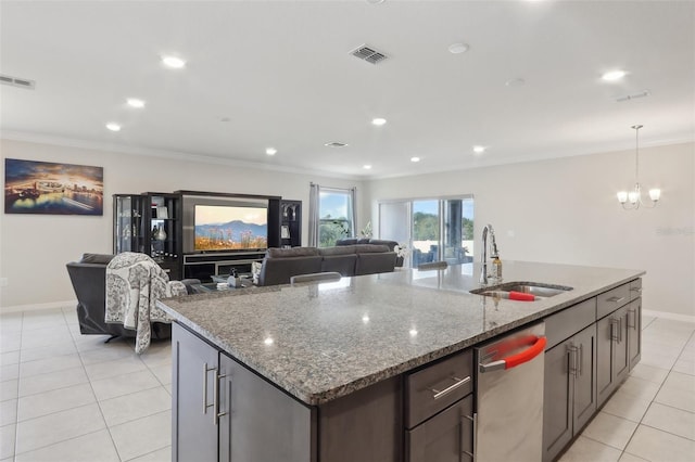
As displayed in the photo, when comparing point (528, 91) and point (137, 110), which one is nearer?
point (528, 91)

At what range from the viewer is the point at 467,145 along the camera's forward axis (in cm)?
577

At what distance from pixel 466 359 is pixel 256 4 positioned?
7.16ft

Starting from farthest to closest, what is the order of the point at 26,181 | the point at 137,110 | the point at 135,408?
the point at 26,181 → the point at 137,110 → the point at 135,408

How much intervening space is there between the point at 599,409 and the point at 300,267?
120 inches

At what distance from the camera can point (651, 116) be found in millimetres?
4160

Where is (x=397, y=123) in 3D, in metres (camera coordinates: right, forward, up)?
(0.63, 4.53, 1.34)

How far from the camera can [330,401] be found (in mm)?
891

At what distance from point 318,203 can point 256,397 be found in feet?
25.1

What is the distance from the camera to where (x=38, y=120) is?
179 inches

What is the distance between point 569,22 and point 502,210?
196 inches

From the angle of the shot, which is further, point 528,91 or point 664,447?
point 528,91

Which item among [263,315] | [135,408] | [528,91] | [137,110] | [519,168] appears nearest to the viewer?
[263,315]

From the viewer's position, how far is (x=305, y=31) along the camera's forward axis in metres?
2.41

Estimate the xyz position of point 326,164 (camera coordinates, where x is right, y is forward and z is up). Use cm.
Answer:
(-44, 762, 140)

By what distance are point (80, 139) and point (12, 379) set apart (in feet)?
12.6

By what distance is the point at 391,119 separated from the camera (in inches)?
173

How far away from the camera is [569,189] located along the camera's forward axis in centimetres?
605

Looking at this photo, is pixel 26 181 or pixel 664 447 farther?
pixel 26 181

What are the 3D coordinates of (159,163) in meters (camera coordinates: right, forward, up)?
(-3.29, 6.34, 1.18)

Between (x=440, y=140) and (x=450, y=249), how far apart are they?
313cm

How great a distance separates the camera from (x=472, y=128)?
4754 millimetres

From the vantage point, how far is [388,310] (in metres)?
1.62
